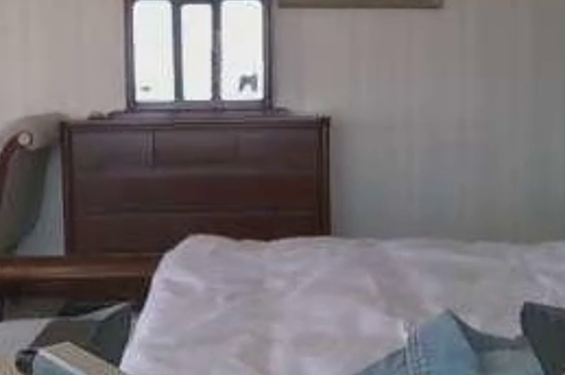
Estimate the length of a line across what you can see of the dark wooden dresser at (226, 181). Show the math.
Physical span ≈ 114.4 cm
Opposite edges: (64, 185), (328, 180)
Span in the image = √((328 − 64)² + (185 − 180)²) = 264 px
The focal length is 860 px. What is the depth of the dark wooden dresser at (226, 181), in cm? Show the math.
Depth = focal length × physical span ÷ span in the image = 860 × 114.4 ÷ 264 = 372.7 cm
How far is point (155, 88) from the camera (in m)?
4.153
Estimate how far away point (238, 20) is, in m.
4.164
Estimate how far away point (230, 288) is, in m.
1.747
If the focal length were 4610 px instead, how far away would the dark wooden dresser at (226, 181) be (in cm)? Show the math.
Depth = focal length × physical span ÷ span in the image = 4610 × 114.4 ÷ 264 = 1997.7 cm
